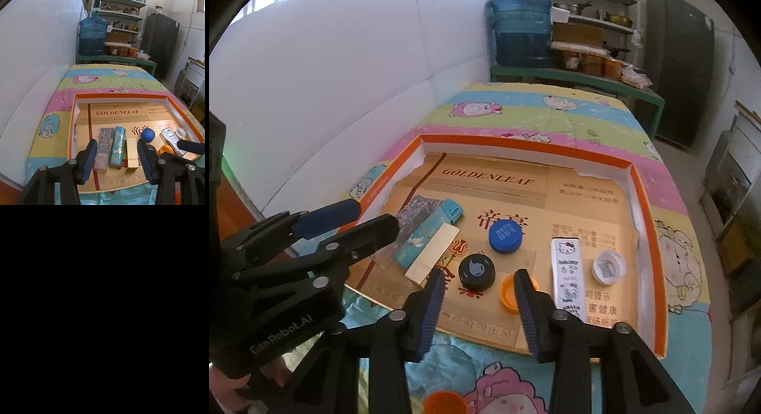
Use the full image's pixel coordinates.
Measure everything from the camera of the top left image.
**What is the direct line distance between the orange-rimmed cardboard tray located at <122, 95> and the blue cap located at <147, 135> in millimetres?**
Around 137 millimetres.

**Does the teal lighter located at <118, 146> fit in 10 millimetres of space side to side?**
No.

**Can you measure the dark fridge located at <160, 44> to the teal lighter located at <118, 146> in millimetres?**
Roughly 2142 millimetres in a straight line.

